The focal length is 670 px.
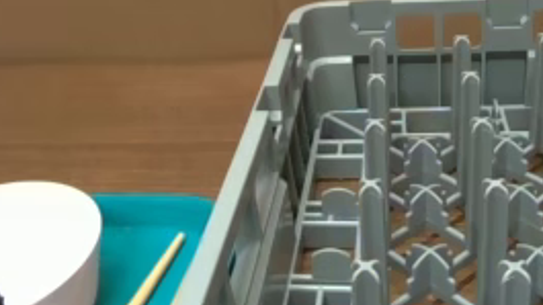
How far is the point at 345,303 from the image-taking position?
339mm

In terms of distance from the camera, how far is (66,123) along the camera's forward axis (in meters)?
0.575

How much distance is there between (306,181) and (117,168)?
0.157m

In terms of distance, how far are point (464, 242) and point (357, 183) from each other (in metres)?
0.100

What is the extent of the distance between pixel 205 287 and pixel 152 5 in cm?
46.4

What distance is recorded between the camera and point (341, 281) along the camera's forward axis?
1.121 feet

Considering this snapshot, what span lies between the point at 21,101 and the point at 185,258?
31.0cm

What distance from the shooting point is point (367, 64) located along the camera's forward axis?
46.8 cm

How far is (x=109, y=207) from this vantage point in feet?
1.441

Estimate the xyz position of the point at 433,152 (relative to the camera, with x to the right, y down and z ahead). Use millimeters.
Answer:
(100, 0, 404)

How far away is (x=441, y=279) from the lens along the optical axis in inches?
12.80

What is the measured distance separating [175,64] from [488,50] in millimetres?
325

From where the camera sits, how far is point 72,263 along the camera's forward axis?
0.341 m

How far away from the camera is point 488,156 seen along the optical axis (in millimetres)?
314

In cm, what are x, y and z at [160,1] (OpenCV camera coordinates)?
(-10.5, -14.6, 63.9)

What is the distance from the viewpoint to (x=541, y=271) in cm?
31.7

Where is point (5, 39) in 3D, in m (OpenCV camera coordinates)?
(-0.275, -0.118, 0.704)

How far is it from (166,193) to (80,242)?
11.1cm

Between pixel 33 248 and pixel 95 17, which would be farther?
pixel 95 17
